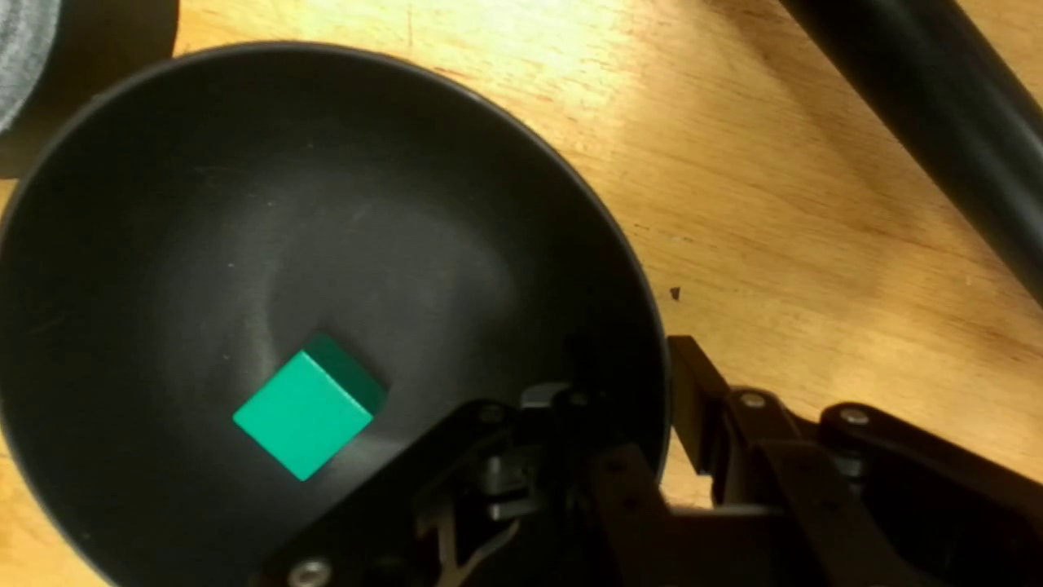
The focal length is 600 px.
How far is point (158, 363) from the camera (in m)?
0.178
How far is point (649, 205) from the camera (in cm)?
19.6
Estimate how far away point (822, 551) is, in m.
0.076
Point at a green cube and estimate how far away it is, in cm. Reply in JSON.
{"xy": [316, 402], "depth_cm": 18.3}
